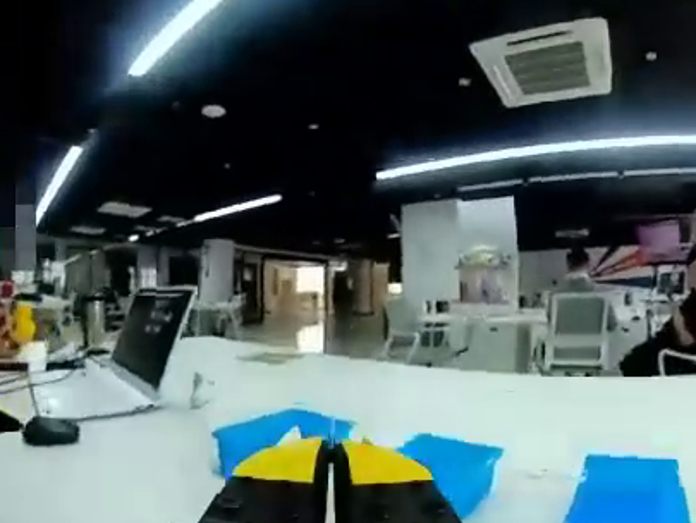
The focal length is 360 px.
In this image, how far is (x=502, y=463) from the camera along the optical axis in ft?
1.36

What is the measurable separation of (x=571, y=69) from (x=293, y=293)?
4098 mm

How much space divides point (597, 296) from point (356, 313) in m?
3.21

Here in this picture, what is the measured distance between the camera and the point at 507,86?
2.23 metres

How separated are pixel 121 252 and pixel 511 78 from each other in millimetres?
5280

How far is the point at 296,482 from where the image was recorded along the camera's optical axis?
0.240ft

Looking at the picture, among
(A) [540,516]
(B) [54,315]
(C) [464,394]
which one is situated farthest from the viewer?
(B) [54,315]

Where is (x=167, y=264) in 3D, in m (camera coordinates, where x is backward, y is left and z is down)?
(-4.773, 2.581, 0.028)

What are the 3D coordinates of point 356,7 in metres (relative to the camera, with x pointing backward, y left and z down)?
(-1.829, -0.074, -1.546)

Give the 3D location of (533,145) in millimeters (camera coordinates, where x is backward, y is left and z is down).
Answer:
(-3249, -1907, -1187)

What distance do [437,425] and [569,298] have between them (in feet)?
6.96

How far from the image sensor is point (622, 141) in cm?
273.3

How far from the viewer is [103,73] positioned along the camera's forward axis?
7.094ft

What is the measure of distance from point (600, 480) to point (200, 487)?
45.0 cm

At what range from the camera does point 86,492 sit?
26.6 centimetres

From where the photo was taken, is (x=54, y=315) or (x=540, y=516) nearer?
(x=540, y=516)

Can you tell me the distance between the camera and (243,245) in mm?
4888

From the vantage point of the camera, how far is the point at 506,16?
170.8 cm

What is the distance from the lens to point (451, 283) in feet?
16.04

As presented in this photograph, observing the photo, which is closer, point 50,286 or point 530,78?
point 530,78

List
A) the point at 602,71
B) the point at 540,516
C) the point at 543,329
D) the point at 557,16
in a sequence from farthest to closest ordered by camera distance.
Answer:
the point at 543,329 > the point at 602,71 > the point at 557,16 > the point at 540,516

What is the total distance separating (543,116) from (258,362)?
311.2cm

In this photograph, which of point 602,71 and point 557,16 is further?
point 602,71
